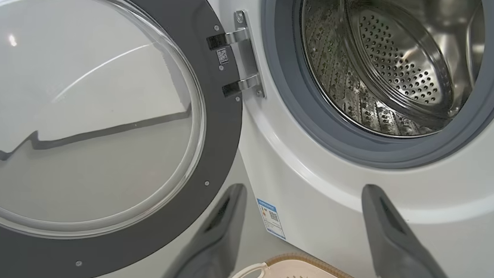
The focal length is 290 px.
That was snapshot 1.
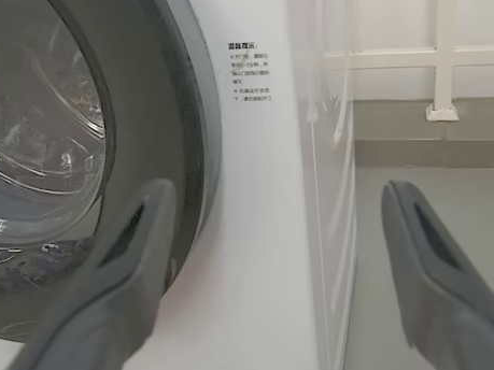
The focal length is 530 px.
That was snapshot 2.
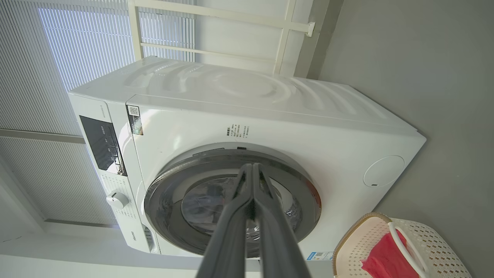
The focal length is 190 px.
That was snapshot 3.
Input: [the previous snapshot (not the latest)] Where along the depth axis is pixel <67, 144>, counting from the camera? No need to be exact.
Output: Around 50 cm
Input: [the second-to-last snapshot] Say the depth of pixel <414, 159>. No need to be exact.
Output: Around 113 cm
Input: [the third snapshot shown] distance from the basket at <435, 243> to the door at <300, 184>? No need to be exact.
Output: Around 27 cm
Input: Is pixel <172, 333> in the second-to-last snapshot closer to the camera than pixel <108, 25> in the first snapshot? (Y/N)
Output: N
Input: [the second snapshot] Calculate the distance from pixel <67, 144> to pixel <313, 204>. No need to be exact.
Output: Around 24 cm
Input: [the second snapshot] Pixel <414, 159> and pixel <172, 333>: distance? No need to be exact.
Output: Around 77 cm
